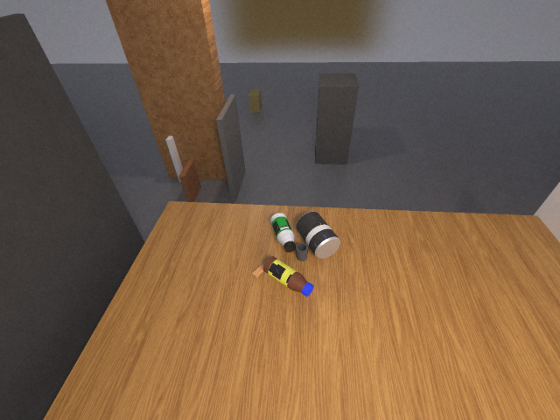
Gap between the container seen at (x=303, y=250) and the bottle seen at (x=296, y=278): 0.04 m
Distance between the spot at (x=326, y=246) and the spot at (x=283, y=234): 0.12 m
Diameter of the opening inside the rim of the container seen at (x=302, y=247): 0.02 m
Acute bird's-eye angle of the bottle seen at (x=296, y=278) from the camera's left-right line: 39°
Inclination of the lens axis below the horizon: 43°
